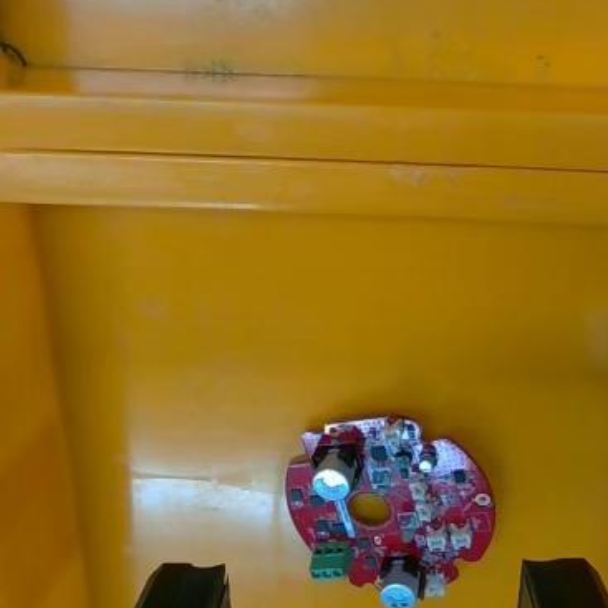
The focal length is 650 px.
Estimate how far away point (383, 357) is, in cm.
27.0
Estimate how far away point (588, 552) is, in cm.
30.2
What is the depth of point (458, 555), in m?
0.285
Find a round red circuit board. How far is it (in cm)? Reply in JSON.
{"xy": [390, 512], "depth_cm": 28.4}
